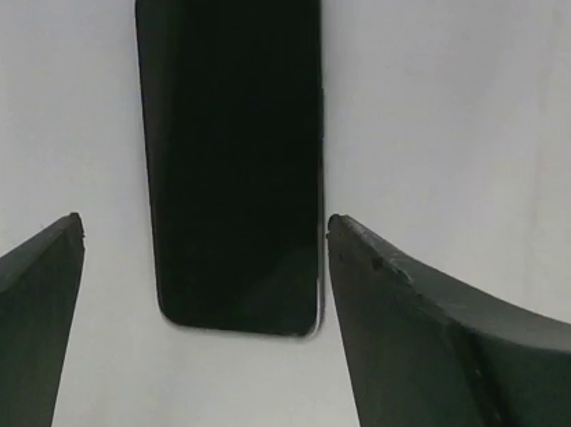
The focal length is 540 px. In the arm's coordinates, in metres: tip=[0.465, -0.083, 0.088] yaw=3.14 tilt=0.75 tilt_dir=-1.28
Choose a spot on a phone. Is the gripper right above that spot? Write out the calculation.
Phone: at (228, 38)
Going straight down, the gripper lands at: (250, 184)
Gap right in the picture ~ -0.007 m
Gap up in the picture ~ 0.055 m
Picture right, in the arm's axes = (cos(yaw), sin(yaw)) = (cos(3.14), sin(3.14)) = (-1.000, 0.002)
Picture up, in the arm's axes = (-sin(yaw), cos(yaw)) = (-0.002, -1.000)
Move = gap right * picture right + gap up * picture up = -0.007 * (-1.000, 0.002) + 0.055 * (-0.002, -1.000) = (0.007, -0.055) m
Goal = tip + move = (0.465, -0.083) + (0.007, -0.055) = (0.472, -0.138) m
Length of the move = sqrt(0.007**2 + (-0.055)**2) = 0.055 m
Lined up (within 0.02 m)? 0.055 >= 0.02, so no
